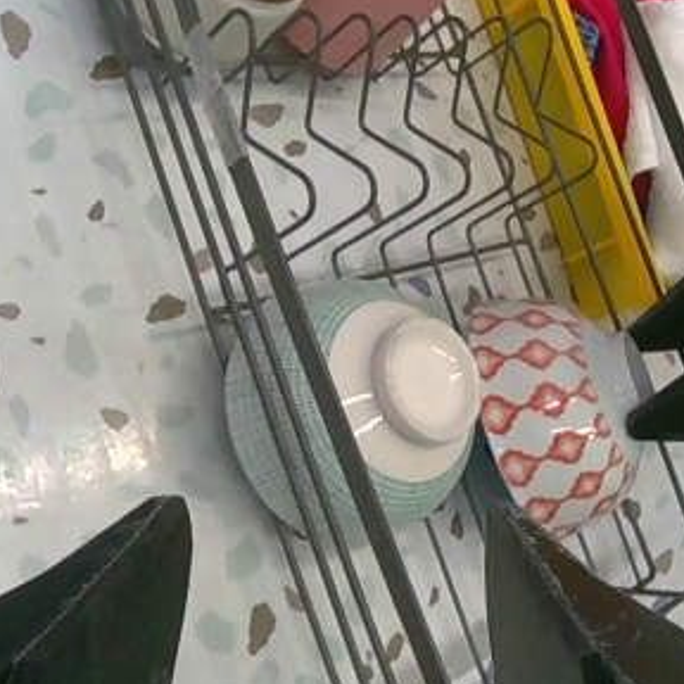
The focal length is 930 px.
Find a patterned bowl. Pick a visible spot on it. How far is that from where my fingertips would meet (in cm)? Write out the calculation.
Where the fingertips would meet: at (334, 517), depth ≈ 14.8 cm
Patterned bowl: at (556, 390), depth ≈ 38.6 cm
Forward = object depth - fingertip depth = 38.6 - 14.8 = 23.8 cm
Right of the fingertips ≈ 8.0 cm
Down from the fingertips ≈ -1.3 cm
Straight-line distance = √(forward² + right² + down²) = √(23.8² + 8.0² + (-1.3)²) = 25.1 cm
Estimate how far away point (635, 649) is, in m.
0.086
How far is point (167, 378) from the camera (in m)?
0.374
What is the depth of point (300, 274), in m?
0.428
